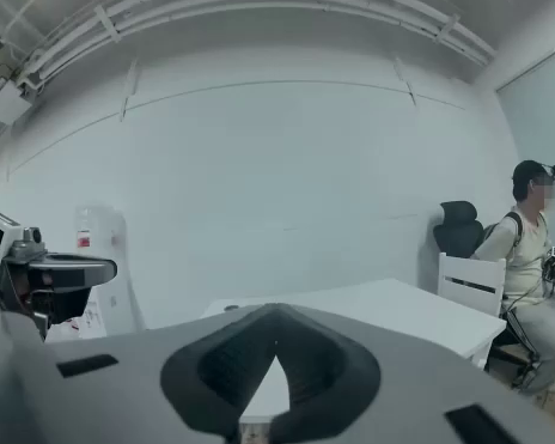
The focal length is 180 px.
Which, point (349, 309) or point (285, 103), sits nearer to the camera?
point (349, 309)

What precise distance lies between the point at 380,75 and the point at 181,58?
175.7cm

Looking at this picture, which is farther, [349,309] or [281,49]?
[281,49]

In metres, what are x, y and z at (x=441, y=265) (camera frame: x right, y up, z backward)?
(0.847, -0.232, -0.729)

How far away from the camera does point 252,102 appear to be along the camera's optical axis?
43.89 inches

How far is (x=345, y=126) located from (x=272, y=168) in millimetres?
615

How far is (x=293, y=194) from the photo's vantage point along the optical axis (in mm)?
1101

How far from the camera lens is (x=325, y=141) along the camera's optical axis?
112.4 cm

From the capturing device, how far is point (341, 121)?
1136 mm

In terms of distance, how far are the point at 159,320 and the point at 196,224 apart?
0.730 metres

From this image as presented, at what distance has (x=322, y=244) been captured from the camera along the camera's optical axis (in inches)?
43.21

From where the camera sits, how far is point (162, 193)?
1069 millimetres

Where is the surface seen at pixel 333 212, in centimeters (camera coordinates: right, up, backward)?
(35.1, 5.9, -110.7)

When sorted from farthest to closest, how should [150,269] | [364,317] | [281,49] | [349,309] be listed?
1. [281,49]
2. [150,269]
3. [349,309]
4. [364,317]

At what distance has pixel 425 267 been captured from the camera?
3.683 ft

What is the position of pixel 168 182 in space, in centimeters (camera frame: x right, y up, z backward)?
(-72.2, 25.5, -107.3)

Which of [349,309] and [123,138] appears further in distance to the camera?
[123,138]

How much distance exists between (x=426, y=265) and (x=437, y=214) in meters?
0.404

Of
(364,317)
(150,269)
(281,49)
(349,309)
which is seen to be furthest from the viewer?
(281,49)

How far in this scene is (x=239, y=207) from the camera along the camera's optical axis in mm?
1086

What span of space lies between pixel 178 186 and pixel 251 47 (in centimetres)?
130.6

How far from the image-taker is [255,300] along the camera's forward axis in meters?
0.790

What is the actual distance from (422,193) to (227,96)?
162.2 centimetres
